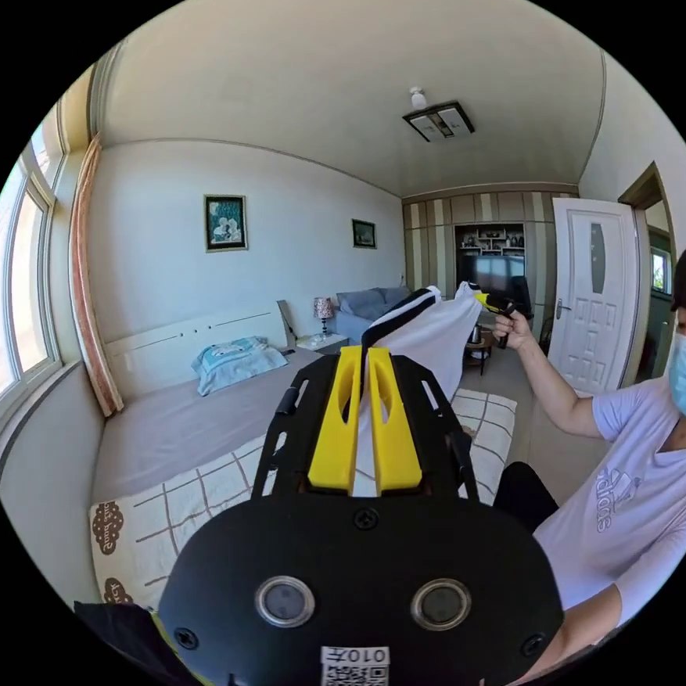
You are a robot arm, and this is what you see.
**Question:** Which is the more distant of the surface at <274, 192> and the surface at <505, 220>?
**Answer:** the surface at <505, 220>

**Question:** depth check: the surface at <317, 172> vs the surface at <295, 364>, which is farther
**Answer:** the surface at <317, 172>

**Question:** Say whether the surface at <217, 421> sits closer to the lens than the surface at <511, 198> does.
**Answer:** yes

